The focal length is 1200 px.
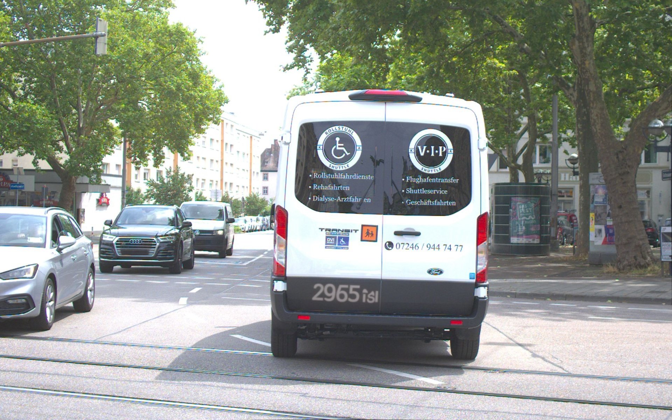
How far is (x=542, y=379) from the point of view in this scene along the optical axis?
418 inches

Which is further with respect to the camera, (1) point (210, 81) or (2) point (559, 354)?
(1) point (210, 81)

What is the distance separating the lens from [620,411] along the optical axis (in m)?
8.89

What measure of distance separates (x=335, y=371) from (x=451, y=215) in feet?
5.73

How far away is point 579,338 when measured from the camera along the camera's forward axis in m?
14.5

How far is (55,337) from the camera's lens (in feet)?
44.4

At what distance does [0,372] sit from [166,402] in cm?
208

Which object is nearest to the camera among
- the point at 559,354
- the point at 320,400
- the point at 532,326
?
the point at 320,400

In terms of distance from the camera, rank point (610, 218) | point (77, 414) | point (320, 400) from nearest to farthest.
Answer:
point (77, 414) < point (320, 400) < point (610, 218)

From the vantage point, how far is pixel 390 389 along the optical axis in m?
9.94

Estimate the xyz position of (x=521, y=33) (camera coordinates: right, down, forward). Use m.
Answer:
(6.51, -5.94, 41.62)

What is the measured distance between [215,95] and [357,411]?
60.1 meters

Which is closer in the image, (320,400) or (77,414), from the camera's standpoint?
(77,414)

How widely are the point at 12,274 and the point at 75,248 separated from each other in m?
1.53

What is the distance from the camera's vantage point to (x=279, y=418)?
8526 mm

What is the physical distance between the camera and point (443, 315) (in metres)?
10.2

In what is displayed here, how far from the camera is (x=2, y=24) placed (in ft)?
179

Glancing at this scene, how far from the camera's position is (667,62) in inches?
1784

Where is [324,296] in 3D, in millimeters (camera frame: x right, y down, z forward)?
(-81, 773, 10291)

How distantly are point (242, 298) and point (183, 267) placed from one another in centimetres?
836

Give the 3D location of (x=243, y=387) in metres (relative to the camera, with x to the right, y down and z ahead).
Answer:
(-0.73, 1.46, 9.70)

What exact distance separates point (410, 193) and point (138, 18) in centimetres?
6348

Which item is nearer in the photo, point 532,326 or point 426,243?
point 426,243
